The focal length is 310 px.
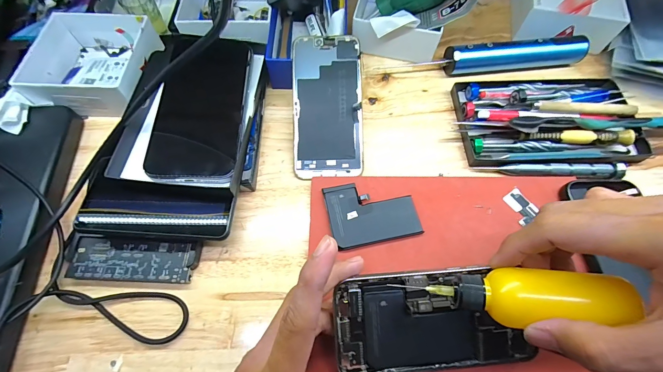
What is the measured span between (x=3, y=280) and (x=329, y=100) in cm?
30.1

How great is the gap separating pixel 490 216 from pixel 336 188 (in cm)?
13.9

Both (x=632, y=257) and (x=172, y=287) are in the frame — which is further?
(x=172, y=287)

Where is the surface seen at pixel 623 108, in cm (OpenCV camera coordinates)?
(28.9, -7.7, 30.5)

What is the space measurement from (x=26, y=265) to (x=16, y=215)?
0.148 feet

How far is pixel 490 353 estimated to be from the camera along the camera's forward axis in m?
0.218

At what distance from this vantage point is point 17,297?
0.239 metres

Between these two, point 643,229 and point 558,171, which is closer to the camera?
point 643,229

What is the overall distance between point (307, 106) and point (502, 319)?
234mm

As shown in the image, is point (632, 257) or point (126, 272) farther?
point (126, 272)

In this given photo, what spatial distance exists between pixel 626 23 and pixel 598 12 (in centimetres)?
3.2

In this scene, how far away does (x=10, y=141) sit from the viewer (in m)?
0.289

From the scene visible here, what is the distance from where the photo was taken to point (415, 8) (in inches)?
13.55

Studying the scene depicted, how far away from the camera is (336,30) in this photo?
339mm

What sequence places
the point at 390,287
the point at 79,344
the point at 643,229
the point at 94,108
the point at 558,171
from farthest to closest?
the point at 94,108 → the point at 558,171 → the point at 79,344 → the point at 390,287 → the point at 643,229

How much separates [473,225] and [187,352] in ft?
0.837

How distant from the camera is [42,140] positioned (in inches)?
11.53

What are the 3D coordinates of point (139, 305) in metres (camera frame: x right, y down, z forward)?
(-0.155, 0.097, 0.248)

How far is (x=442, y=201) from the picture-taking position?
11.01 inches

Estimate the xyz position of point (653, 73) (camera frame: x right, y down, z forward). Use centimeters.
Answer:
(33.6, -11.8, 32.0)

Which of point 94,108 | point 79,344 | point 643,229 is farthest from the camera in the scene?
point 94,108

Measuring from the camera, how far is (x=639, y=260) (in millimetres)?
139

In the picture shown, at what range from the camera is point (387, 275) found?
213 mm
